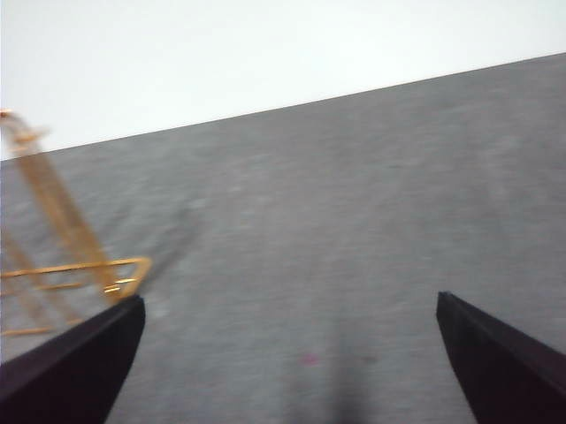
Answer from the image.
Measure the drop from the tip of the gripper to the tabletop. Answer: 0.126 metres.
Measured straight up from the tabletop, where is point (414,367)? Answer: 0.000 metres.
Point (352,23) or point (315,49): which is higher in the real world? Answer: Point (352,23).
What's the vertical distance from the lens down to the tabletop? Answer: 0.215 metres.
